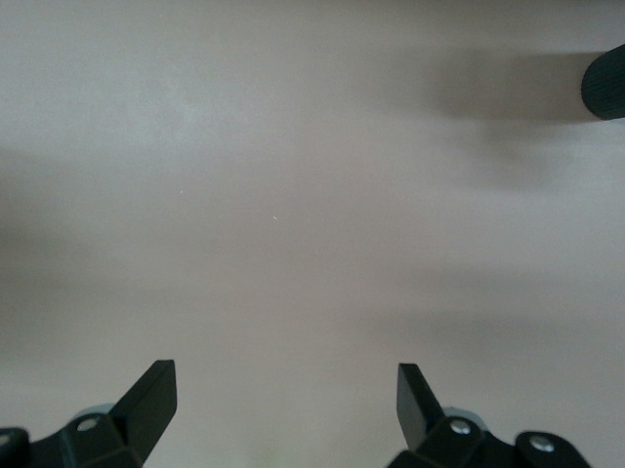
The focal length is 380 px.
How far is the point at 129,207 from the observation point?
23.26 inches

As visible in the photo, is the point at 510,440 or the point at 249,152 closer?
the point at 249,152

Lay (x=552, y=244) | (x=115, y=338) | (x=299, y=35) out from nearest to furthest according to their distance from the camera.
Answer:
(x=299, y=35) → (x=552, y=244) → (x=115, y=338)

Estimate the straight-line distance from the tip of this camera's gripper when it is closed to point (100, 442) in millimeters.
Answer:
78

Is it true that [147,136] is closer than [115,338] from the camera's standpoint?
Yes

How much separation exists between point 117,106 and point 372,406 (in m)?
0.627

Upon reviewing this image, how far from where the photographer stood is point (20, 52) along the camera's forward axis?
1.826 ft

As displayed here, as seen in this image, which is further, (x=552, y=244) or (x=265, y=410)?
(x=265, y=410)

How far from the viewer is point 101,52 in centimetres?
55.3

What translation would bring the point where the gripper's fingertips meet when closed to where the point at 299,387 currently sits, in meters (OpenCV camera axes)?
(-0.015, 0.196, 0.468)

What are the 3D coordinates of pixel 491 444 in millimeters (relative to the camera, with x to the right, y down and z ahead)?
(49, 58, 103)

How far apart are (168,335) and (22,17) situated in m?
0.525

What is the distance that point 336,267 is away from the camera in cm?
59.6

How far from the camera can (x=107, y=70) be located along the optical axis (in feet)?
1.827

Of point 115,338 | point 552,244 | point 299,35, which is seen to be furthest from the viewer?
point 115,338

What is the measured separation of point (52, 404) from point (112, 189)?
0.399 meters

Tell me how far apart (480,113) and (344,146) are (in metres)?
0.205

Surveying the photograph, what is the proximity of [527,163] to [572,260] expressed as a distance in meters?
0.170

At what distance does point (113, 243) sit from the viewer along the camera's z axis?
23.68 inches

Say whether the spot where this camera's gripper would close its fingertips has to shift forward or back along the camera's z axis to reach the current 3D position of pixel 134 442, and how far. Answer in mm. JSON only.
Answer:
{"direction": "back", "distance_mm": 47}

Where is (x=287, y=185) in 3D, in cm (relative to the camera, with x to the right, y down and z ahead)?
(-4.2, -7.6, 57.8)

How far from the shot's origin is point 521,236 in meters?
0.578

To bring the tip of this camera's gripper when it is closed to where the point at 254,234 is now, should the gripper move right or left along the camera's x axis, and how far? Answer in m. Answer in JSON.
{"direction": "left", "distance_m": 0.084}

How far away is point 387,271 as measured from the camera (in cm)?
59.4

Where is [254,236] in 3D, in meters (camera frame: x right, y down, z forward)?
(-0.095, 0.001, 0.592)

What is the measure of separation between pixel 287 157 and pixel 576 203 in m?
0.443

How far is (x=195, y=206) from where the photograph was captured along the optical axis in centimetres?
58.7
